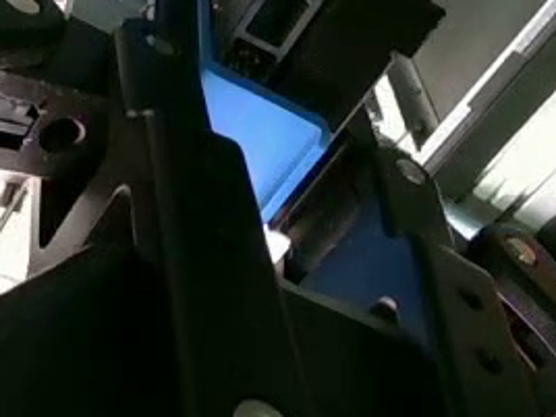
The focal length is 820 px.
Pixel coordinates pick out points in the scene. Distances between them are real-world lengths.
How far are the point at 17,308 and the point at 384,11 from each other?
0.080m

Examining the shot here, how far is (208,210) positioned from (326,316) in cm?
1.8

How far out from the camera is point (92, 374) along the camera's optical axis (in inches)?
2.91

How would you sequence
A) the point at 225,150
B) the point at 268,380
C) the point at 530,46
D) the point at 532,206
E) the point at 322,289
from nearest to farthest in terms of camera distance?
the point at 268,380 < the point at 225,150 < the point at 322,289 < the point at 530,46 < the point at 532,206

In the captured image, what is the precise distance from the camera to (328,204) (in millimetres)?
135

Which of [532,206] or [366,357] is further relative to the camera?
[532,206]

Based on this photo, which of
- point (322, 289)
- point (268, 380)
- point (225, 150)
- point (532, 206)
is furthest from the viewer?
point (532, 206)

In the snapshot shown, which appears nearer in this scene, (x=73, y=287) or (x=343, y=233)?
(x=73, y=287)

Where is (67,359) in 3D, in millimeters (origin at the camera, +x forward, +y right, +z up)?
(74, -19, -13)

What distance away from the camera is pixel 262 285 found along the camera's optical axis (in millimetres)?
83

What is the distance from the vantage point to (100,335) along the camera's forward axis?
3.07 inches

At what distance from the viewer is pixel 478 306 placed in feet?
0.340

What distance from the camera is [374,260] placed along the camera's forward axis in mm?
117

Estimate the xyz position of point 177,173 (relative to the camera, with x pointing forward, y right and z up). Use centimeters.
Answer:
(9.0, -1.1, 0.4)

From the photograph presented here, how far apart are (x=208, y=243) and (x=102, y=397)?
1.9 cm

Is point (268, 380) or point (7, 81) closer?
point (268, 380)

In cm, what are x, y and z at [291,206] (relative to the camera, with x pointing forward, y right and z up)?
(13.9, 0.2, 0.1)

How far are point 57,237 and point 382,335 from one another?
0.043 meters

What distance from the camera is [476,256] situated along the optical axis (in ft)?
0.422

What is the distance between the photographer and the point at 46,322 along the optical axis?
76 mm

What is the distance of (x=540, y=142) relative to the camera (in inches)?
22.92

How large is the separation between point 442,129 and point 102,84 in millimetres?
268

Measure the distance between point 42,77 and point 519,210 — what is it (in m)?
0.548
